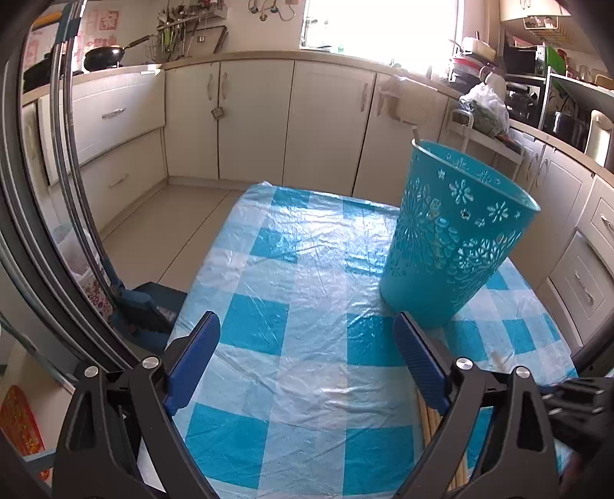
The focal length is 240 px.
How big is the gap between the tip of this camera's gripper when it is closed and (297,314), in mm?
89

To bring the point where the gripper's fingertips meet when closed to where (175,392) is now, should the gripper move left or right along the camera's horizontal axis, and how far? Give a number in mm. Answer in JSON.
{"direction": "left", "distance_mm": 44}

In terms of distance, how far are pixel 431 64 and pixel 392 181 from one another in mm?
905

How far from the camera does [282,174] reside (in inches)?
46.94

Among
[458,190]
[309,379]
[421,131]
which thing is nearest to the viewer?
[458,190]

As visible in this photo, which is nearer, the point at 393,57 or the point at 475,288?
the point at 475,288

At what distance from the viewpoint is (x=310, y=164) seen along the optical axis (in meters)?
1.138

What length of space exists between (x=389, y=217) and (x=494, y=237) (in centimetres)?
25.3

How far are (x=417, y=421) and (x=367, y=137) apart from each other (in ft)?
3.656

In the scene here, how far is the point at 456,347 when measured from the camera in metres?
0.195

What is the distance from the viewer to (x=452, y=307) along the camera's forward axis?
0.189 m

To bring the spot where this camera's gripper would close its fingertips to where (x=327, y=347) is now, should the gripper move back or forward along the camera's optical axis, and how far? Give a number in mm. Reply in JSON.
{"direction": "forward", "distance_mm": 62}

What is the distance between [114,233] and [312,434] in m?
1.254

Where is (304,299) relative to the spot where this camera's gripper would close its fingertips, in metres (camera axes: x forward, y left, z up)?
(0.100, 0.001, -0.015)

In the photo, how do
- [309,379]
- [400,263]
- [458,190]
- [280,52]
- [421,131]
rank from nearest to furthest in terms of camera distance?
[458,190] < [309,379] < [400,263] < [280,52] < [421,131]

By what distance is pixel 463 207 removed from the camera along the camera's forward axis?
13.2cm

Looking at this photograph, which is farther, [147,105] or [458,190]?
[147,105]

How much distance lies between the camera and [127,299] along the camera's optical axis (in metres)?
0.405

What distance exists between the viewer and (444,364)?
69mm

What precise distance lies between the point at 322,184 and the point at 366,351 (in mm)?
1095

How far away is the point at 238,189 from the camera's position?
4.179 ft

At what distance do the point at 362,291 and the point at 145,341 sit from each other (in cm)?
56.7

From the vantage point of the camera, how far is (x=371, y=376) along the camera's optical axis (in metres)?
0.172

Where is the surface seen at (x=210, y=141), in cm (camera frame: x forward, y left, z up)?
(109.6, 50.5, 58.0)

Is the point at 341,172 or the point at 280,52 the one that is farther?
the point at 341,172

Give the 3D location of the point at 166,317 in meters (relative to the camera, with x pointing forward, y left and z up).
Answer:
(0.449, 0.312, -0.153)

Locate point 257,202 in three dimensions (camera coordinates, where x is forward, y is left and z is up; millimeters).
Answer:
(355, 74, 73)
